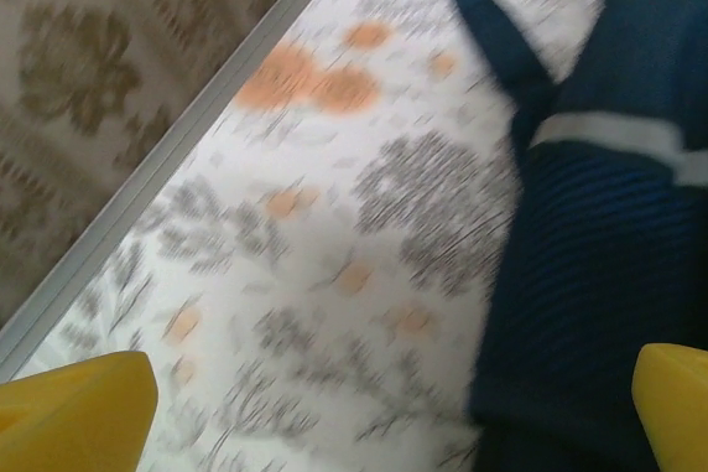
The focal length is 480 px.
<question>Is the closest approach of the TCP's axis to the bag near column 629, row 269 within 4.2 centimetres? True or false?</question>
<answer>False</answer>
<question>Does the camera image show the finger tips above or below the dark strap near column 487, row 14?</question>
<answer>Below</answer>
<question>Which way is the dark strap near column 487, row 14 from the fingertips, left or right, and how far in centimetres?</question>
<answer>Right: 5.1 centimetres</answer>
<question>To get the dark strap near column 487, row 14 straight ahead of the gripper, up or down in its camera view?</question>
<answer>Up</answer>
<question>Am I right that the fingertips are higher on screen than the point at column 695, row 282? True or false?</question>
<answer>False</answer>
